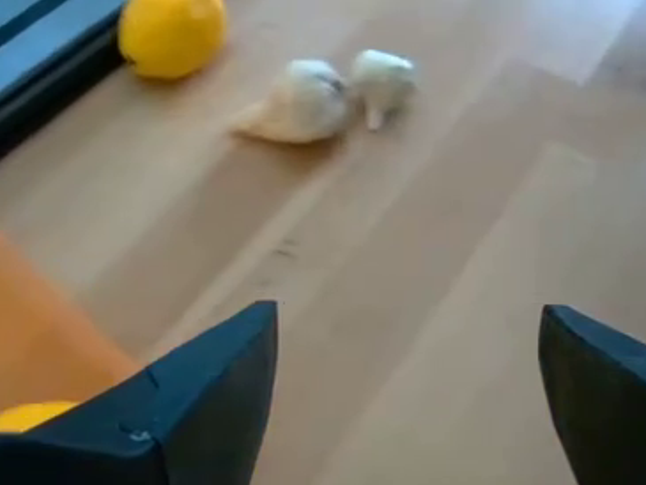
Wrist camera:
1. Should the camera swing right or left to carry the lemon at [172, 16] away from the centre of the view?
right
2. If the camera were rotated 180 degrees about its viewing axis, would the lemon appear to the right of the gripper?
yes
